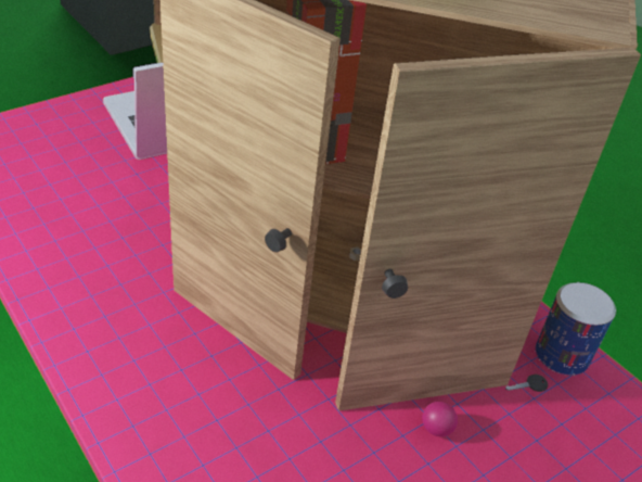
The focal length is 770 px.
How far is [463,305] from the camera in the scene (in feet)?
2.981

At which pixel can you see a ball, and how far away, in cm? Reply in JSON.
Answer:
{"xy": [439, 419], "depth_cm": 95.1}

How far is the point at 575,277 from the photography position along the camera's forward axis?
2.253m

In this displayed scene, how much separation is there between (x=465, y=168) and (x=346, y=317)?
1.312ft

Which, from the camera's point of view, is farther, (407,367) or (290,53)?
(407,367)

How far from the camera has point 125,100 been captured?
1473 millimetres

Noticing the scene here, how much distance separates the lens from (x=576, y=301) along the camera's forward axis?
1.025m

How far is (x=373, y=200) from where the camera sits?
769 millimetres

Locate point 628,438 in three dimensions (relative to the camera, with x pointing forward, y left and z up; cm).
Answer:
(100.7, -38.7, -24.8)

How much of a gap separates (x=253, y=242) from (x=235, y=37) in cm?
25.7

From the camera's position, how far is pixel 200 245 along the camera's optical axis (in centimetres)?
101.1

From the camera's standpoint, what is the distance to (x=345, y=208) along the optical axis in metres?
1.185

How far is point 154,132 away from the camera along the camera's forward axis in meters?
1.318

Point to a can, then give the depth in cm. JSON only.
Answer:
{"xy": [575, 328], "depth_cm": 101.4}

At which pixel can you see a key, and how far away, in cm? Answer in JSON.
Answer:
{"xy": [533, 383], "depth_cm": 105.3}

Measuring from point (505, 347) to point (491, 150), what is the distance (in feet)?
1.069

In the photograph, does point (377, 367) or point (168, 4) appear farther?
point (377, 367)

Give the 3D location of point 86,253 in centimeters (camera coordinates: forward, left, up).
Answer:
(116.2, 36.1, -1.9)

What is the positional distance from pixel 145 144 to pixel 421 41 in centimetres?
56.0
